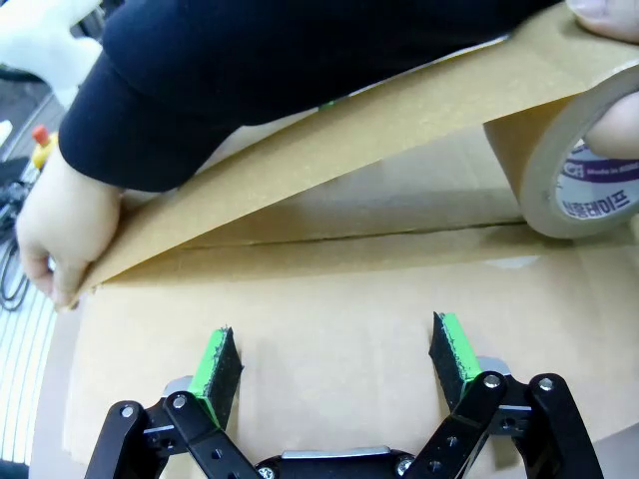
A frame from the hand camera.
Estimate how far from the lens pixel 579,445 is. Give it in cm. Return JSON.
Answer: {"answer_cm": 6.3}
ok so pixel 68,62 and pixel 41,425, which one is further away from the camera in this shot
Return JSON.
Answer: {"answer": "pixel 68,62"}
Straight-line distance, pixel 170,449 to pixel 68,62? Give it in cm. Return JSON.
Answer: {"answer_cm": 57.9}
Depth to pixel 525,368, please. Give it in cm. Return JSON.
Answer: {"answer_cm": 12.7}
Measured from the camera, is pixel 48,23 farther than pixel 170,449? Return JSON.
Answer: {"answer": true}
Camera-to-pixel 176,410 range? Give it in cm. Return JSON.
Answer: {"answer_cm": 9.0}
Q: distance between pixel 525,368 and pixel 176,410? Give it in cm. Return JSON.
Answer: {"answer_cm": 13.0}
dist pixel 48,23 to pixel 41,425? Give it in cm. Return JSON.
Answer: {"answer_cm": 51.2}
